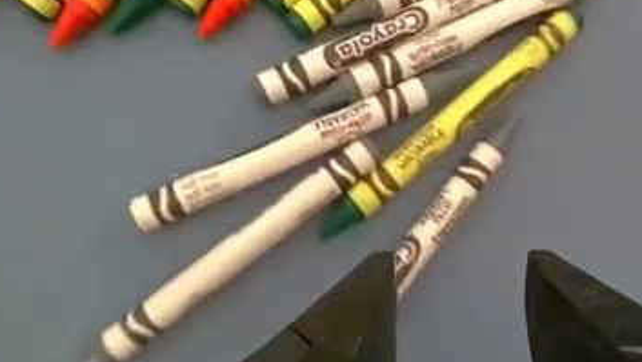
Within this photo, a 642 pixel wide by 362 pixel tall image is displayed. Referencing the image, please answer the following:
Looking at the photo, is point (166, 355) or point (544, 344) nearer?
point (544, 344)

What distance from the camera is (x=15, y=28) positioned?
0.499ft

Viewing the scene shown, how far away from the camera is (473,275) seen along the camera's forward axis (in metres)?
0.15

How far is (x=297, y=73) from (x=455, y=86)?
0.133 ft

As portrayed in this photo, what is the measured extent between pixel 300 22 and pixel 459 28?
40mm

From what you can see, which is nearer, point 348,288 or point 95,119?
point 348,288

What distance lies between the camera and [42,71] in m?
0.15

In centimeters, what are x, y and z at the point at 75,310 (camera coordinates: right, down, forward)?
(-5.7, 3.1, 15.1)

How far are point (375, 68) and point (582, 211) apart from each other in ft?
0.22

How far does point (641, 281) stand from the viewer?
0.15 m

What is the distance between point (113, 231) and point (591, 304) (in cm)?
11.4

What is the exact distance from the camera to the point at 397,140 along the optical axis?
0.15 meters

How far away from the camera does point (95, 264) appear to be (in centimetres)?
15.1

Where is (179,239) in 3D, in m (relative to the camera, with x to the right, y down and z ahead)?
(-0.034, 0.014, 0.151)

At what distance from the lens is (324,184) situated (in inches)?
5.81

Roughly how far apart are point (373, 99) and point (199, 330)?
7.1 centimetres

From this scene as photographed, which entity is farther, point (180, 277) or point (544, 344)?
point (180, 277)

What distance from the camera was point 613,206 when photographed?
0.501 feet

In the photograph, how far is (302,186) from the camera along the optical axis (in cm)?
14.8

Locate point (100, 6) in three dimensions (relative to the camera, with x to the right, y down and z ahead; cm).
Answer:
(-5.1, -4.2, 15.1)

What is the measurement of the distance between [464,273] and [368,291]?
0.07 meters
